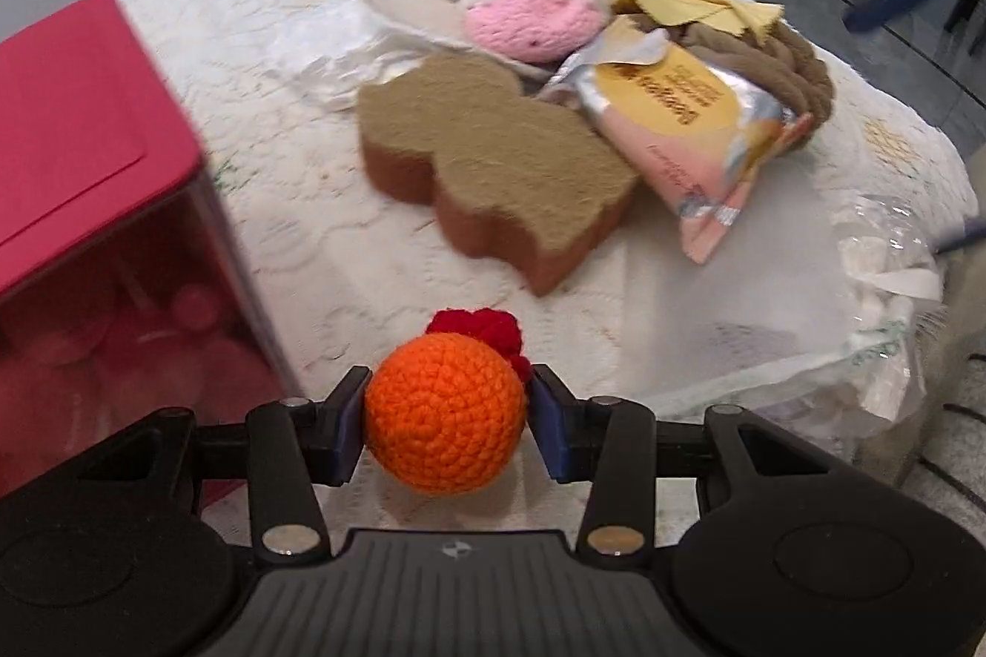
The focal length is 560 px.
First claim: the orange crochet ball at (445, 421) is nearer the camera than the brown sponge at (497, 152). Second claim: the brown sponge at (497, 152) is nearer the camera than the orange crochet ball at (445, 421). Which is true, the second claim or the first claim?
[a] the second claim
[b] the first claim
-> b
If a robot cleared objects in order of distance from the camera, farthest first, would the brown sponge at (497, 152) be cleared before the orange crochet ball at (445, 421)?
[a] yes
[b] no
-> a
